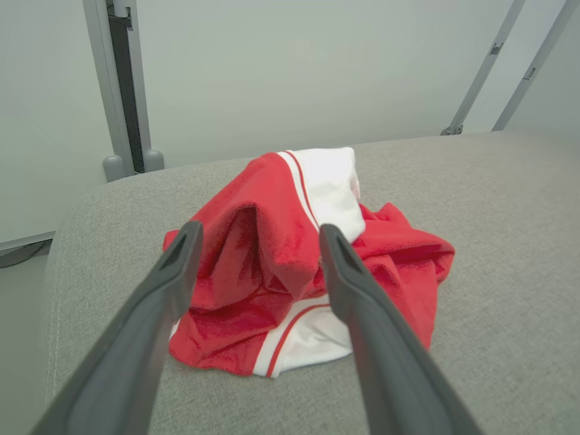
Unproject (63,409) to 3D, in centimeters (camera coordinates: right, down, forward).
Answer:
(-4.0, 3.4, 4.8)

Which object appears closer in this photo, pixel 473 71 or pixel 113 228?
pixel 113 228

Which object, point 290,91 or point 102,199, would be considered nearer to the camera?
point 102,199

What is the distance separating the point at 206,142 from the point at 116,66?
23.0 centimetres

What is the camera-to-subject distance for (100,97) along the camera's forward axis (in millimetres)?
483

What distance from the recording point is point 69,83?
44.5cm

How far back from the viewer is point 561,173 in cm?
52.0

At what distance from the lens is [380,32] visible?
695mm

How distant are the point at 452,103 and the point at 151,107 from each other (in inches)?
38.11

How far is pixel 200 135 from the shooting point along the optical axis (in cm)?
63.3

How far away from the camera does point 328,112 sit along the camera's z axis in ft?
2.553

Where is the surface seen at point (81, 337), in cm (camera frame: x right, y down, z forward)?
(-15.0, 8.7, 19.7)

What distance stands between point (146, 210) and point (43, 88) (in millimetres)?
346

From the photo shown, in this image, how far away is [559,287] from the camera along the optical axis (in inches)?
11.81

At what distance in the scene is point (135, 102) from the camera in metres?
0.520

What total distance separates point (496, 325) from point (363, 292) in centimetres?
23.9

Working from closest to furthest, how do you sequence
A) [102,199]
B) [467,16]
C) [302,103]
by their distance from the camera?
[102,199] < [302,103] < [467,16]

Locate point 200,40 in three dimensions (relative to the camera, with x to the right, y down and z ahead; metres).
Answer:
(-0.160, -0.318, 0.509)

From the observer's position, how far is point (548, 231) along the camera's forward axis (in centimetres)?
37.0

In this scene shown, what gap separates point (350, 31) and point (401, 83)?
0.868ft

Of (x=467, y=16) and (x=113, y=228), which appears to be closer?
(x=113, y=228)

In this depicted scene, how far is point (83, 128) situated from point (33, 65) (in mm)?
120

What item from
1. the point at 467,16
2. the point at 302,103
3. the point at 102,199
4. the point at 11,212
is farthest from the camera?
the point at 467,16
